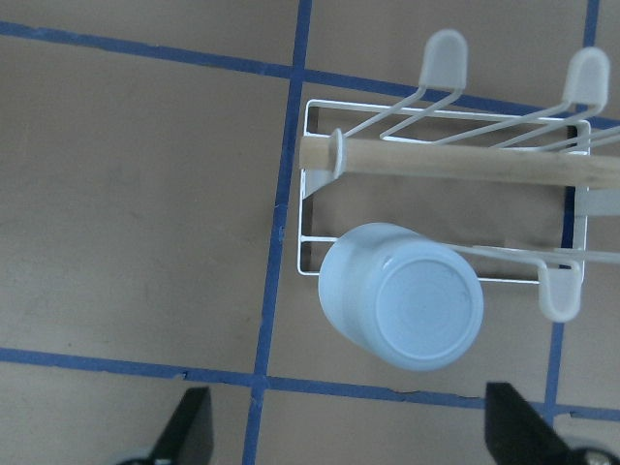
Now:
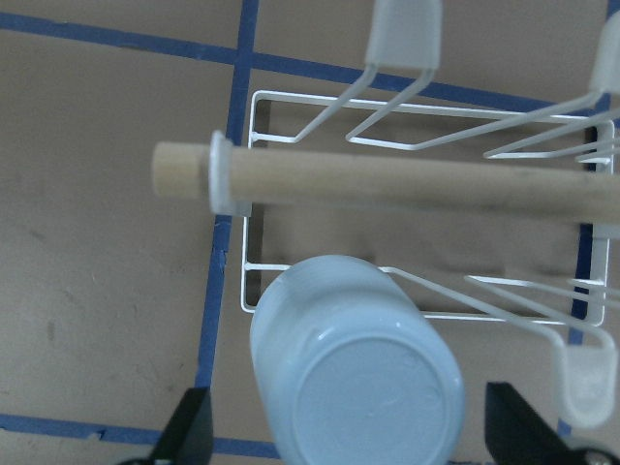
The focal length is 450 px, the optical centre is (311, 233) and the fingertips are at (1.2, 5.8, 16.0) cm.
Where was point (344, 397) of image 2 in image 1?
[407, 298]
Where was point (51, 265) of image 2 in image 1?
[146, 239]
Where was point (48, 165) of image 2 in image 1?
[144, 159]
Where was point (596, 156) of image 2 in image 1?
[575, 149]
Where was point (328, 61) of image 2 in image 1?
[366, 76]
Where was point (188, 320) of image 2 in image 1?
[254, 282]
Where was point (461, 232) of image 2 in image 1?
[470, 211]
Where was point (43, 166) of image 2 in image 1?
[139, 160]
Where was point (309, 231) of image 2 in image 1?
[350, 211]
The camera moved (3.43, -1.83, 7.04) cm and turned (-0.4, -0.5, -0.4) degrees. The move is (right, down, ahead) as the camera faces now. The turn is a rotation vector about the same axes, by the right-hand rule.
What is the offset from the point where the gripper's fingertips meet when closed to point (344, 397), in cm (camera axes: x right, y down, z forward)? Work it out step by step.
Same point in image 1: (407, 298)
Lens distortion: small
Corrected for the turn = (407, 298) rotated by (0.4, 0.5, 0.4) degrees = (411, 296)
Disparity in y = 296 − 397 = -101 px
Pixels from centre = 296 − 233 = 63 px
Depth = (focal length × move down − pixels from centre × move ahead) / disparity = (450 × (-1.83) − 63 × 7.04) / (-101) = (-823.5 − 443.52) / (-101) = -1267.02 / (-101) = 12.5 cm
Right of the camera = (x − centre x) × depth / focal length = (344 − 311) × 12.5 / 450 = 0.9 cm
Down from the camera = (y − centre y) × depth / focal length = (397 − 233) × 12.5 / 450 = 4.6 cm
Offset = (right, down, depth) − fingertips = (0.9, 4.6, 12.5) − (1.2, 5.8, 16.0) = (-0.3, -1.2, -3.5) cm
If I closed now, would that point be between the fingertips? maybe
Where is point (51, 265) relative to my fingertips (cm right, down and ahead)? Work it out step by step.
Same point in image 1: (146, 239)
Lens distortion: small
Corrected for the turn = (146, 239) rotated by (0.4, 0.5, 0.4) degrees = (150, 235)
Disparity in x = 150 − 51 = 99 px
Pixels from centre = 150 − 311 = -161 px
Depth = (focal length × move right − pixels from centre × move ahead) / disparity = (450 × 3.43 − (-161) × 7.04) / 99 = (1543.5 − (-1133.44)) / 99 = 2676.94 / 99 = 27.0 cm
Right of the camera = (x − centre x) × depth / focal length = (51 − 311) × 27.0 / 450 = -15.6 cm
Down from the camera = (y − centre y) × depth / focal length = (265 − 233) × 27.0 / 450 = 1.9 cm
Offset = (right, down, depth) − fingertips = (-15.6, 1.9, 27.0) − (1.2, 5.8, 16.0) = (-16.8, -3.9, 11.0) cm
If I closed now, would that point be between the fingertips? no
